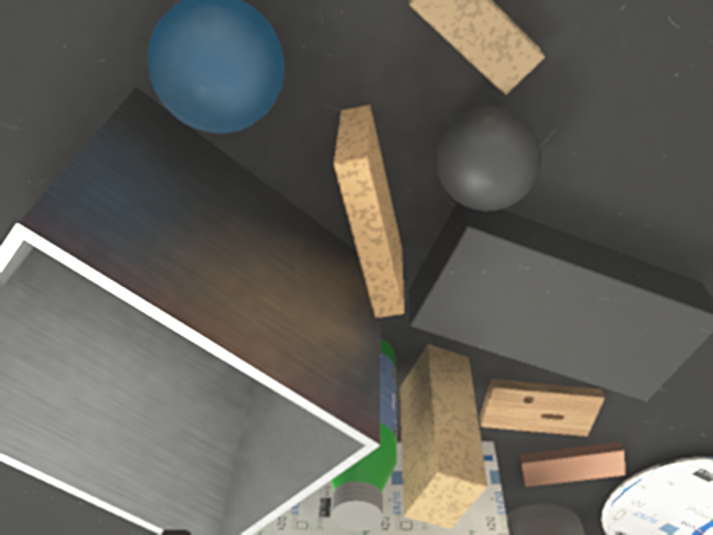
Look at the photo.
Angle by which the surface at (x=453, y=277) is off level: 0°
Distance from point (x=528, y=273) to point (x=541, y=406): 15.4 centimetres
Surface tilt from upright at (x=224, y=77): 69°
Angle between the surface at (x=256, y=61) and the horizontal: 52°
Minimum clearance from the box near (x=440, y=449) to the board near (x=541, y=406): 2.7 centimetres
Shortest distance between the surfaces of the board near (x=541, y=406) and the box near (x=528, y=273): 3.1 centimetres
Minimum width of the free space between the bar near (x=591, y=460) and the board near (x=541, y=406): 2.4 centimetres
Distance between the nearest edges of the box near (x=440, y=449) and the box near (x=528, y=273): 4.0 centimetres
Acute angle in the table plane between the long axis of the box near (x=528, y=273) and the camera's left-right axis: 21°
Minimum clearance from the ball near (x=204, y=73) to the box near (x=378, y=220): 3.7 centimetres
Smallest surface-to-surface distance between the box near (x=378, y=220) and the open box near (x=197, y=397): 0.9 centimetres
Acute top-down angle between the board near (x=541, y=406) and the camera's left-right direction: 5°
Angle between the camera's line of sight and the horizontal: 54°
